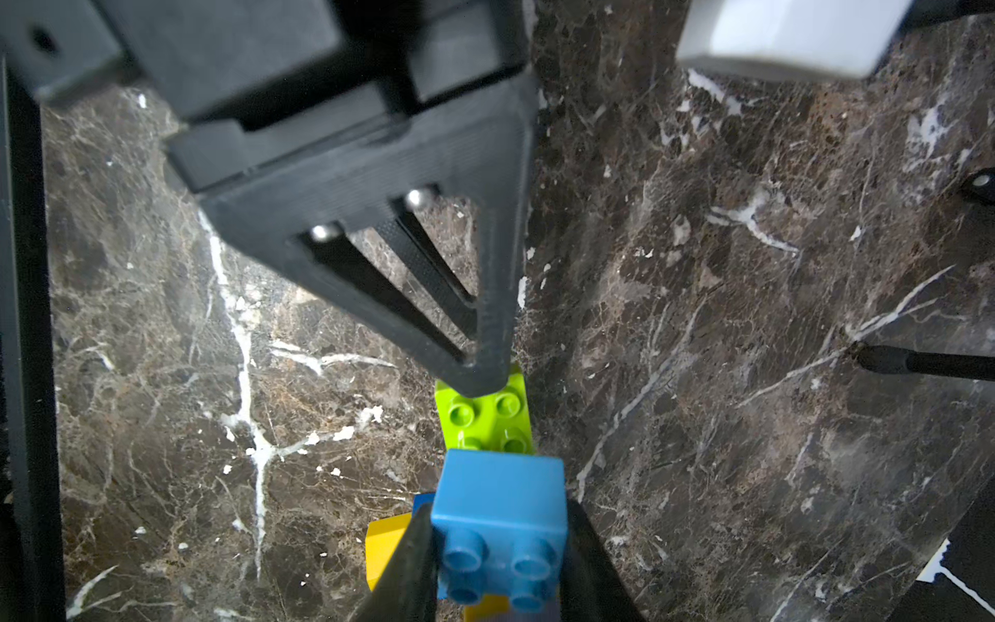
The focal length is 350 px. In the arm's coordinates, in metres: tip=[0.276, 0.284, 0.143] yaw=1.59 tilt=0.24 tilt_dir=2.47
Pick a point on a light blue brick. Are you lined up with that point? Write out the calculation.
Light blue brick: at (500, 501)
Where the gripper would land: (495, 518)
Error right in the image ~ 0.000 m
Error up in the image ~ 0.014 m
Image right, in the arm's axes = (cos(yaw), sin(yaw)) = (cos(1.59), sin(1.59)) = (-0.019, 1.000)
Image up, in the arm's axes = (-sin(yaw), cos(yaw)) = (-1.000, -0.019)
Move = error right * image right + error up * image up = 0.000 * (-0.019, 1.000) + 0.014 * (-1.000, -0.019) = (-0.014, 0.000) m
Goal = tip + move = (0.276, 0.284) + (-0.014, 0.000) = (0.262, 0.284) m
Length of the move = sqrt((-0.014)**2 + 0.000**2) = 0.014 m
Lined up (within 0.02 m)? 0.014 < 0.02, so yes
